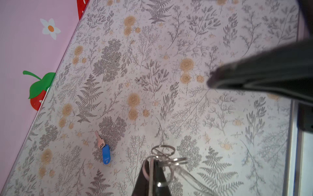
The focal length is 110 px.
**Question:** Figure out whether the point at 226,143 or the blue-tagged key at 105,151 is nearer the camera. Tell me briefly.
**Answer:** That's the point at 226,143.

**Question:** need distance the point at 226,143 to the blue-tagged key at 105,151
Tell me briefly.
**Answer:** approx 31.2 centimetres

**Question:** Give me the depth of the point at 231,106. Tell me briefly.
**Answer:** 27.0 centimetres or so.

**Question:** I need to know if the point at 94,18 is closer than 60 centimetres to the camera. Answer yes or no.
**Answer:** Yes

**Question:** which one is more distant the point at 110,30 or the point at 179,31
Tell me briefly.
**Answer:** The point at 110,30, I'd say.

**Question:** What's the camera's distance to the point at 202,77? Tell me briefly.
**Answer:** Estimated at 30.1 centimetres.

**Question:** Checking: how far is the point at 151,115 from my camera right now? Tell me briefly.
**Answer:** Looks like 30.8 centimetres.

